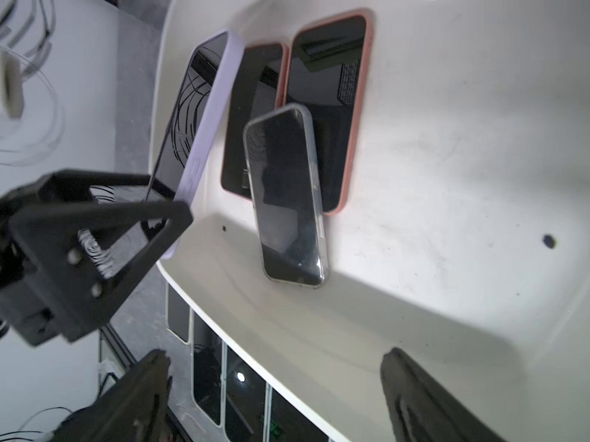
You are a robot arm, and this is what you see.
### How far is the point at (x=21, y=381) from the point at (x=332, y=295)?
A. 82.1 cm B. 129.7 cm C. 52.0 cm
A.

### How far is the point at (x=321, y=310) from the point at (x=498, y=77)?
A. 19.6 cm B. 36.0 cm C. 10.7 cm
A.

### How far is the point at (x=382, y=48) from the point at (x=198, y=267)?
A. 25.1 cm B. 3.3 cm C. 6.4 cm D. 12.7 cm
A.

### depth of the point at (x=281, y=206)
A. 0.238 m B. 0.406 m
A.

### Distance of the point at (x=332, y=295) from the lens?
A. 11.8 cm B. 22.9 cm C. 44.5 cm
B.

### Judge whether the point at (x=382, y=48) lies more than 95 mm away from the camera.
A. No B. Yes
B.

